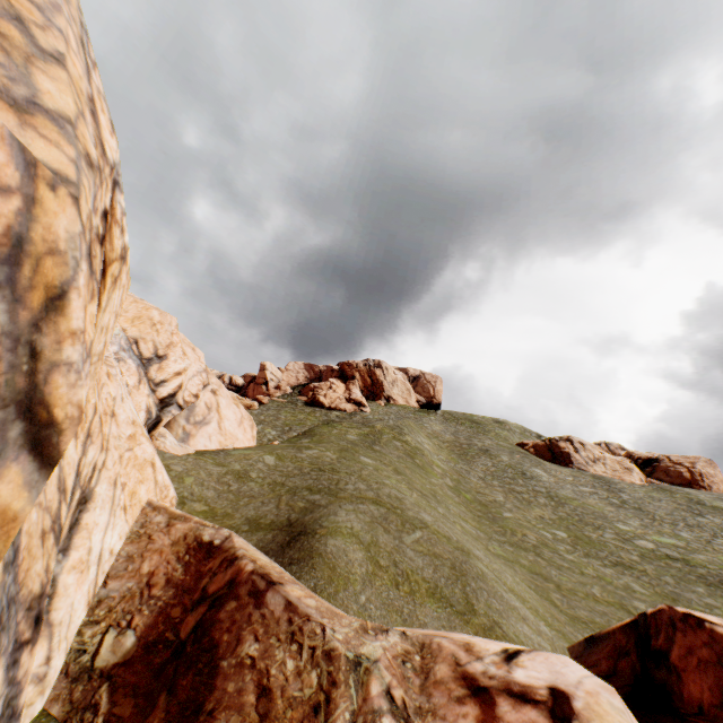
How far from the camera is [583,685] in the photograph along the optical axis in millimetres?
5977

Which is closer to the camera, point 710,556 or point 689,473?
point 710,556

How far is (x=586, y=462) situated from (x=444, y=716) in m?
58.3

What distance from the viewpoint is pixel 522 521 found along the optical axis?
26219mm

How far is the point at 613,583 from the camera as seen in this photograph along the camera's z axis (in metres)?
18.5

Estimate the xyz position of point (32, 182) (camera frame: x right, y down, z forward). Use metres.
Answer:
(-3.30, -1.79, 3.62)

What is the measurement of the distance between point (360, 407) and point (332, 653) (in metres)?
63.5

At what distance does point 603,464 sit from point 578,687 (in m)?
57.6

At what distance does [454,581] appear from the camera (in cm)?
1141

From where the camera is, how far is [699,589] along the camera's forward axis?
19.0 m

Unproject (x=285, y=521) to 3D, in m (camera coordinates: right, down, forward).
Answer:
(-2.85, 5.97, 13.51)

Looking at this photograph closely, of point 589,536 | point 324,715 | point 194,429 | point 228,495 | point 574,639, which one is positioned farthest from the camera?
point 589,536

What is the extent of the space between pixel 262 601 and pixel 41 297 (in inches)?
265

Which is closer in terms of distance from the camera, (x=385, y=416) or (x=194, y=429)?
(x=194, y=429)

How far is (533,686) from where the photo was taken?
5949mm

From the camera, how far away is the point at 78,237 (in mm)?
4336

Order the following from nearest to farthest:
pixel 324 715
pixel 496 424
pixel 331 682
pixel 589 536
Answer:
pixel 324 715 < pixel 331 682 < pixel 589 536 < pixel 496 424

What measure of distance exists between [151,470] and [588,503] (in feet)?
121

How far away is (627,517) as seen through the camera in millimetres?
30797

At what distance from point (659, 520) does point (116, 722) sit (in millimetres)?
39977

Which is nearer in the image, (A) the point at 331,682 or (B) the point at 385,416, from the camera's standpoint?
(A) the point at 331,682

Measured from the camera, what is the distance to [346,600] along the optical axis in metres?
9.38

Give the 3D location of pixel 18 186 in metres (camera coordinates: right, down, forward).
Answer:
(-3.30, -1.68, 3.48)
